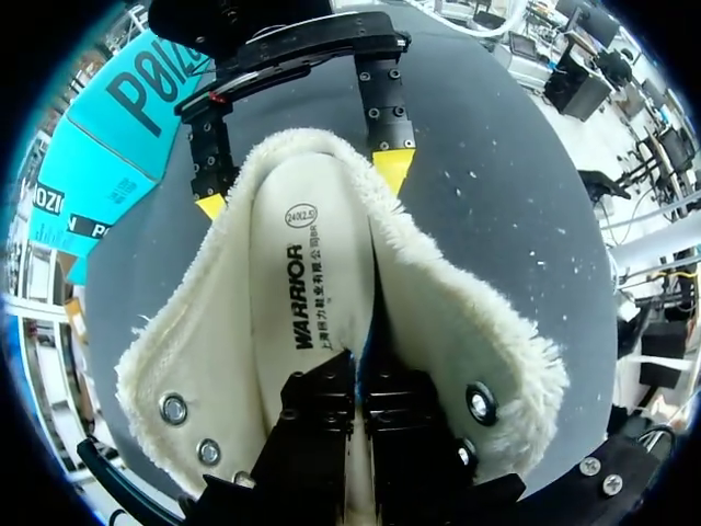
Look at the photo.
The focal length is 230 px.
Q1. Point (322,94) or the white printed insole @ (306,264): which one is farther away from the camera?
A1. Point (322,94)

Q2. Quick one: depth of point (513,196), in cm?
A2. 13.0 cm

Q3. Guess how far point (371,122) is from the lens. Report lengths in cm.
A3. 8.7 cm

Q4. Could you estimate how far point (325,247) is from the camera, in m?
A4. 0.107 m

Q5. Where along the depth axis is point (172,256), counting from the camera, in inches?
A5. 5.6 in

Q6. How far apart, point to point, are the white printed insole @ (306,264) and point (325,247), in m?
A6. 0.013 m

